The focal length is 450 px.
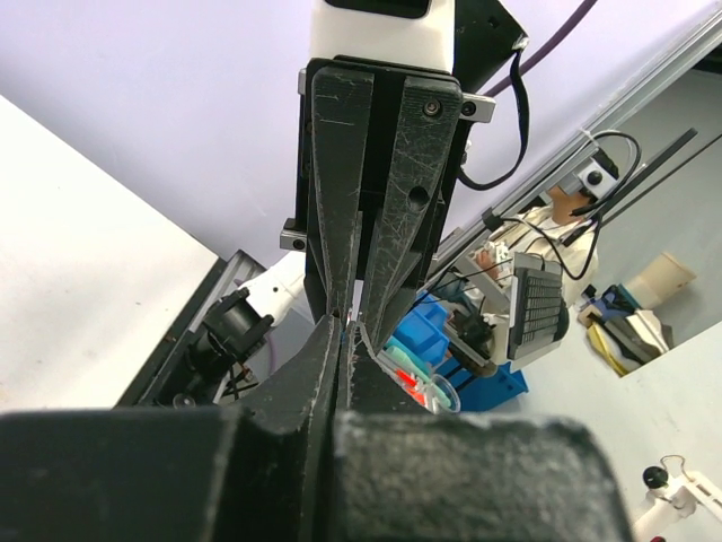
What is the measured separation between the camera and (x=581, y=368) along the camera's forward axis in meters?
2.581

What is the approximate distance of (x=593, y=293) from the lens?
2877mm

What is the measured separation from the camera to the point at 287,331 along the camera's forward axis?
2.764 ft

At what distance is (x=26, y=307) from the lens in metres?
0.513

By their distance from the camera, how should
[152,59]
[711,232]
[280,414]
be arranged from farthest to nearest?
1. [711,232]
2. [152,59]
3. [280,414]

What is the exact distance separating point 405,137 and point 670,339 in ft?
9.114

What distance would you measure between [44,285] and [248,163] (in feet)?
1.247

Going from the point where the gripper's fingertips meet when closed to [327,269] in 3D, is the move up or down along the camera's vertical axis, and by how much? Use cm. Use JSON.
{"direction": "up", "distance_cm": 2.0}

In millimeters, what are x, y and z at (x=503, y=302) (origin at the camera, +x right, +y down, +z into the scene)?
(295, 52, 900)

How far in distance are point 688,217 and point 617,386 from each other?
119.4cm

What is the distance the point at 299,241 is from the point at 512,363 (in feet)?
1.818

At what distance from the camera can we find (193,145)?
78.2cm

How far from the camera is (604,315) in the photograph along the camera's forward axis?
2.689m

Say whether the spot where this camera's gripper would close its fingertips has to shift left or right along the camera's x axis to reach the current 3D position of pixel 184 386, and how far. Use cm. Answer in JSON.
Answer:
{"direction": "left", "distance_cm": 22.5}

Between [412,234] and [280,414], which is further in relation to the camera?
[412,234]

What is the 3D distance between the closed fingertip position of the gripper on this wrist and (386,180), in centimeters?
6.9

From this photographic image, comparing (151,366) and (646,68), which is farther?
(646,68)

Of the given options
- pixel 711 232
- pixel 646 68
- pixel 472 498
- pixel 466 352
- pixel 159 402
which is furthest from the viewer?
pixel 711 232

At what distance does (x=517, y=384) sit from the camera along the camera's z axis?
2.667m

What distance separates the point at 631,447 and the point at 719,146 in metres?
2.091

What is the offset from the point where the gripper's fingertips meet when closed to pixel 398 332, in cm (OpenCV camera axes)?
(10.9, 12.8, 99.9)

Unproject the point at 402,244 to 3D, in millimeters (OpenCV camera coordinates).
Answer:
(16, -12, 166)

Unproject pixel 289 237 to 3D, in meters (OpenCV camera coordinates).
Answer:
(-0.034, -0.019, 0.221)

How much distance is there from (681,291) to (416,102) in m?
2.923

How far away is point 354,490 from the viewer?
3.0cm

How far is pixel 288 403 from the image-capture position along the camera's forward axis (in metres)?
0.079
